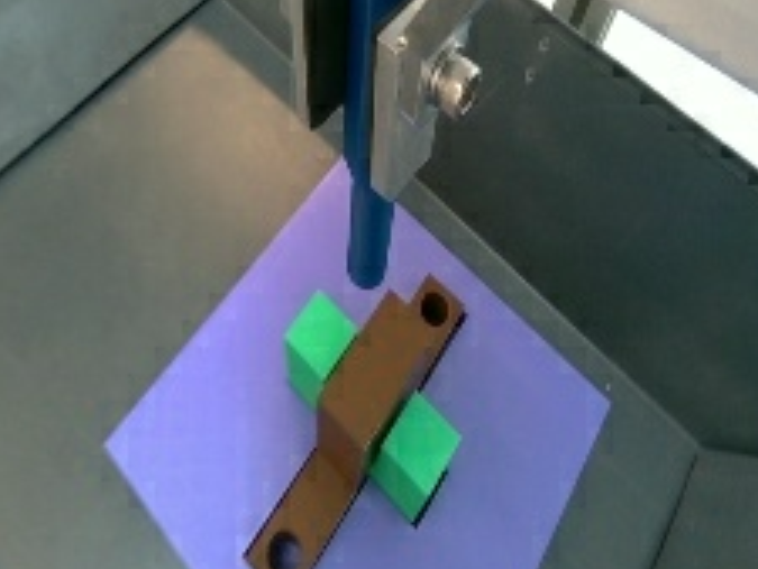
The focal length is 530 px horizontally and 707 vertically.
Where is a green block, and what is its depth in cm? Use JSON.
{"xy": [318, 338], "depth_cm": 29.5}
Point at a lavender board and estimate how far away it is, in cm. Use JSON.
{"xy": [210, 449], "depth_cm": 32.2}
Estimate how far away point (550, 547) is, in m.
0.358
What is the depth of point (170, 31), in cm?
53.4
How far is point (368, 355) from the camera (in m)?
0.266
